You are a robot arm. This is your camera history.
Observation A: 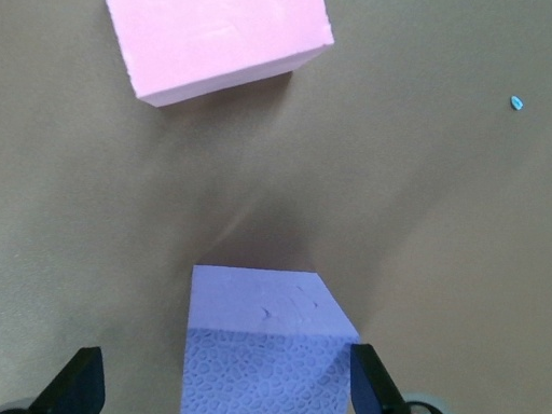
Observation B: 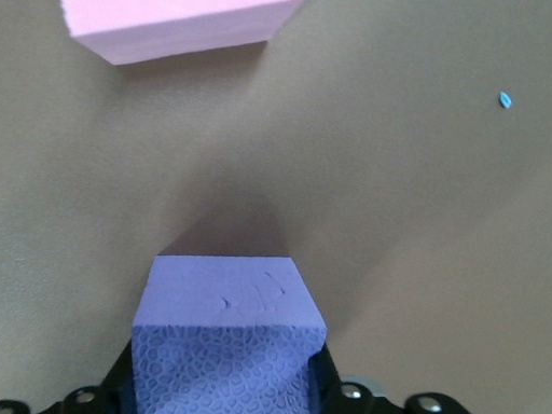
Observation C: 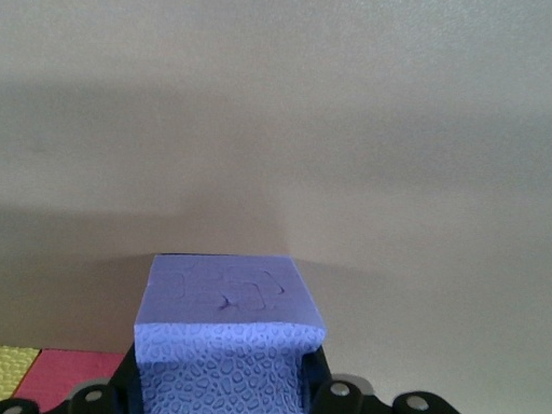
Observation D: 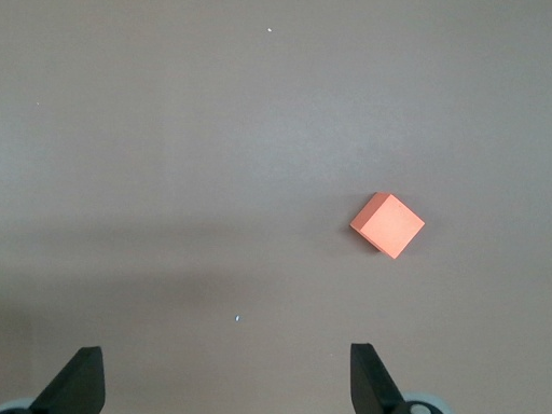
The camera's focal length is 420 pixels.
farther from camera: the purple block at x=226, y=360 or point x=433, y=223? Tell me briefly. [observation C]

Point x=433, y=223, it's more distant.

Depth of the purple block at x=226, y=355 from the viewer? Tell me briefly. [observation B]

Looks like 13cm.

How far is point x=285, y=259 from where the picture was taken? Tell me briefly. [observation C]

It's roughly 18cm from the lens.

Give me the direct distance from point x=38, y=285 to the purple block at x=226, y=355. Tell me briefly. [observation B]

roughly 9cm

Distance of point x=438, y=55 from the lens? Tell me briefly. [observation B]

It's 18cm away.

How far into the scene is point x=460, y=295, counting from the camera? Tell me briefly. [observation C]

The depth is 20cm.

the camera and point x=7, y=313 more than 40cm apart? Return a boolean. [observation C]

False

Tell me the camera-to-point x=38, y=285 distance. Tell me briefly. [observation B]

Close to 17cm.

